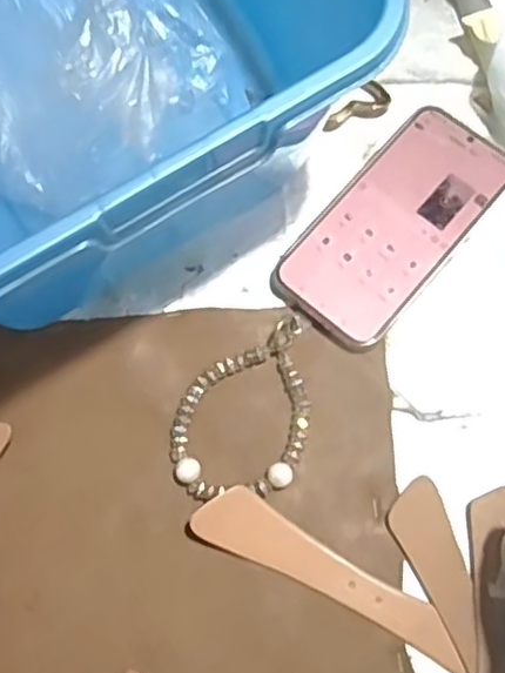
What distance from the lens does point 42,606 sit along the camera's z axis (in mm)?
378

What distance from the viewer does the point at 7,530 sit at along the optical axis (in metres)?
0.386

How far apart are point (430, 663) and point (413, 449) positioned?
0.112 meters

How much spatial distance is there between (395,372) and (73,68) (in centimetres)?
24.4

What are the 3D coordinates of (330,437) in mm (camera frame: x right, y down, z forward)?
(45, 58, 410)

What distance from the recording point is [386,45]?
306 millimetres

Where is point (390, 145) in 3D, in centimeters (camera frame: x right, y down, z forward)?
(8.5, -11.9, 44.3)

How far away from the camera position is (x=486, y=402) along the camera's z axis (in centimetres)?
41.9

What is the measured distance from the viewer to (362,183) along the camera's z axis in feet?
1.432

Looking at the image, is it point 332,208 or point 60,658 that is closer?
point 60,658

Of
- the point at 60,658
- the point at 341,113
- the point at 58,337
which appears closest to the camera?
the point at 60,658

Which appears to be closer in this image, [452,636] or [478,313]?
[452,636]

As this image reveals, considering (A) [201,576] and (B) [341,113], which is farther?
(B) [341,113]

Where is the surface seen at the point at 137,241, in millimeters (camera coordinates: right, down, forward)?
(-67, -55, 410)

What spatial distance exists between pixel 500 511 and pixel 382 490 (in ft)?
0.213

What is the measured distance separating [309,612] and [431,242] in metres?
0.221

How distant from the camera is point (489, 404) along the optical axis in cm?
41.8

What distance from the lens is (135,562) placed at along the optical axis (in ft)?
1.276

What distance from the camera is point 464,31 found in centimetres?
46.4

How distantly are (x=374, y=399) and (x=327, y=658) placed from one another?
14.1 centimetres

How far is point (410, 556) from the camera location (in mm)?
394

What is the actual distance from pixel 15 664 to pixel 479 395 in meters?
0.294

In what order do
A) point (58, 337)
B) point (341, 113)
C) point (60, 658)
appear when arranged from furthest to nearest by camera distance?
point (341, 113)
point (58, 337)
point (60, 658)
